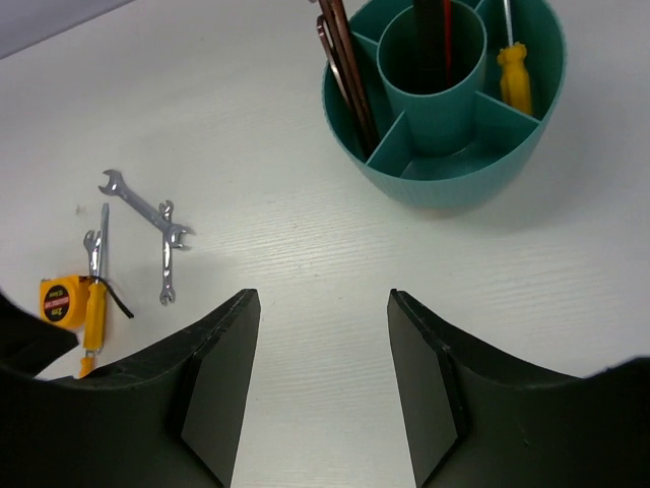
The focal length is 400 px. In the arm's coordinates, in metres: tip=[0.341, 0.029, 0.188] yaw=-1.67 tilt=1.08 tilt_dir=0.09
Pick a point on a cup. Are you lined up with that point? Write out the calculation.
Cup: pixel (447, 191)
Where the gripper would land if lowered vertically: (399, 309)
Offset right in the picture ≈ 0.044 m
Offset up in the picture ≈ 0.071 m
Picture right, in the arm's axes = (cos(yaw), sin(yaw)) = (cos(-1.67), sin(-1.67)) = (-0.099, -0.995)
Picture up, in the arm's axes = (-sin(yaw), cos(yaw)) = (0.995, -0.099)
Move = offset right · picture right + offset up · picture up = 0.044 · (-0.099, -0.995) + 0.071 · (0.995, -0.099) = (0.066, -0.051) m
Target = tip + move = (0.341, 0.029) + (0.066, -0.051) = (0.407, -0.022) m
Distance to move = √(0.066² + (-0.051)²) = 0.083 m
Lined up (within 0.02 m)? 0.083 ≥ 0.02, so no
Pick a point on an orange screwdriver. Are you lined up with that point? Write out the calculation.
Orange screwdriver: pixel (513, 76)
Where the gripper would land if lowered vertically: (399, 309)
Offset right in the picture ≈ 0.089 m
Offset up in the picture ≈ 0.146 m
Picture right, in the arm's axes = (cos(yaw), sin(yaw)) = (cos(-1.67), sin(-1.67)) = (-0.099, -0.995)
Picture up, in the arm's axes = (-sin(yaw), cos(yaw)) = (0.995, -0.099)
Move = offset right · picture right + offset up · picture up = 0.089 · (-0.099, -0.995) + 0.146 · (0.995, -0.099) = (0.136, -0.103) m
Target = tip + move = (0.341, 0.029) + (0.136, -0.103) = (0.477, -0.074) m
Distance to move = √(0.136² + (-0.103)²) = 0.171 m
Lined up (within 0.02 m)? 0.171 ≥ 0.02, so no
